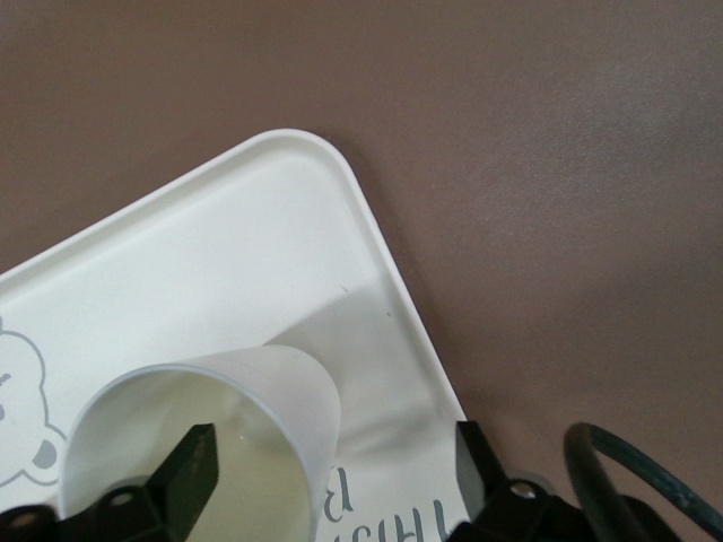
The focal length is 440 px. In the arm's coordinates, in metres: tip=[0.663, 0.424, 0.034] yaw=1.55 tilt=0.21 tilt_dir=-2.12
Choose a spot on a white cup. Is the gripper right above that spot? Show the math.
White cup: at (269, 398)
Going straight down, the gripper lands at: (335, 431)
Error right in the picture ≈ -0.011 m
Error up in the picture ≈ 0.024 m
Picture right, in the arm's axes = (cos(yaw), sin(yaw)) = (cos(1.55), sin(1.55)) = (0.021, 1.000)
Picture up, in the arm's axes = (-sin(yaw), cos(yaw)) = (-1.000, 0.021)
Move = error right * picture right + error up * picture up = -0.011 * (0.021, 1.000) + 0.024 * (-1.000, 0.021) = (-0.024, -0.010) m
Target = tip + move = (0.663, 0.424) + (-0.024, -0.010) = (0.639, 0.414) m
Length of the move = sqrt((-0.024)^2 + (-0.010)^2) = 0.026 m
Lined up (within 0.02 m)? 0.026 >= 0.02, so no
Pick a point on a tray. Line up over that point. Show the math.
Tray: at (260, 248)
Going straight down, the gripper lands at: (335, 431)
Error right in the picture ≈ -0.043 m
Error up in the picture ≈ 0.071 m
Picture right, in the arm's axes = (cos(yaw), sin(yaw)) = (cos(1.55), sin(1.55)) = (0.021, 1.000)
Picture up, in the arm's axes = (-sin(yaw), cos(yaw)) = (-1.000, 0.021)
Move = error right * picture right + error up * picture up = -0.043 * (0.021, 1.000) + 0.071 * (-1.000, 0.021) = (-0.072, -0.042) m
Target = tip + move = (0.663, 0.424) + (-0.072, -0.042) = (0.591, 0.382) m
Length of the move = sqrt((-0.072)^2 + (-0.042)^2) = 0.083 m
Lined up to begin with (within 0.02 m)? 0.083 >= 0.02, so no
